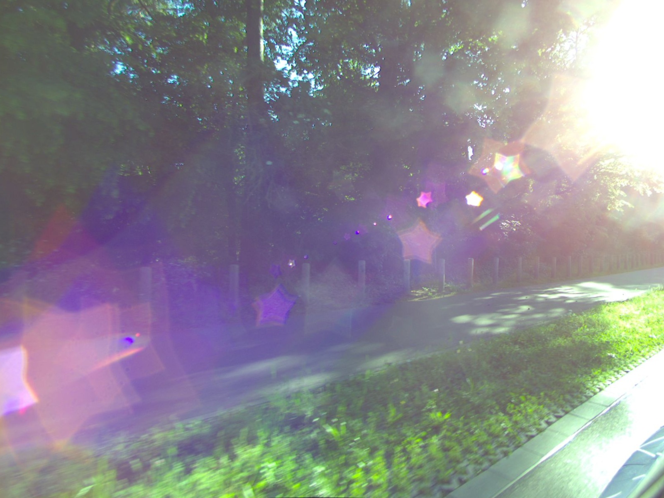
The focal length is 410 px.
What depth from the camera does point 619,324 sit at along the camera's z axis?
745 cm

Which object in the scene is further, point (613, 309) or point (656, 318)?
point (613, 309)

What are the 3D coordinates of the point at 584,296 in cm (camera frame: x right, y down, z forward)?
(702, 126, 1173)

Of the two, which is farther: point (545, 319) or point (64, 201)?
point (545, 319)

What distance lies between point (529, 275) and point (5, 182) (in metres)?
16.2

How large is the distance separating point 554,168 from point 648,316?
10732 mm

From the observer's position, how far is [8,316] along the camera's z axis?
17.6 ft

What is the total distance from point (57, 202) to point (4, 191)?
0.81 metres

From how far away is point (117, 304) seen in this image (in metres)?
6.98

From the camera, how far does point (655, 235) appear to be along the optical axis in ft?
111

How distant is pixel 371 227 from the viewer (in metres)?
12.4

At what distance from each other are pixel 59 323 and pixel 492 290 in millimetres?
10829

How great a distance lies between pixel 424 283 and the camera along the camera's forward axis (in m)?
12.6

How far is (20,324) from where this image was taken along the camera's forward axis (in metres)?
5.67

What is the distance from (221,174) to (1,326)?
8.26 metres

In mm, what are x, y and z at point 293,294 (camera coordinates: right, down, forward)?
(-897, 1021, 9510)

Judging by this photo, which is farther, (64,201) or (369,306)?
(369,306)

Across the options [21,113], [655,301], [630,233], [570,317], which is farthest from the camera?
[630,233]

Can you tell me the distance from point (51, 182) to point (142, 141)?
11.7 ft

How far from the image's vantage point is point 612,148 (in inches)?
934

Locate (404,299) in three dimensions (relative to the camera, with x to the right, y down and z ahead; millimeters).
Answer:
(1746, 1178, 10073)

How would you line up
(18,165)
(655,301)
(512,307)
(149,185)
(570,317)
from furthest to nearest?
(655,301) → (512,307) → (149,185) → (570,317) → (18,165)

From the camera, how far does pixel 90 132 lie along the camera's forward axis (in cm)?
603
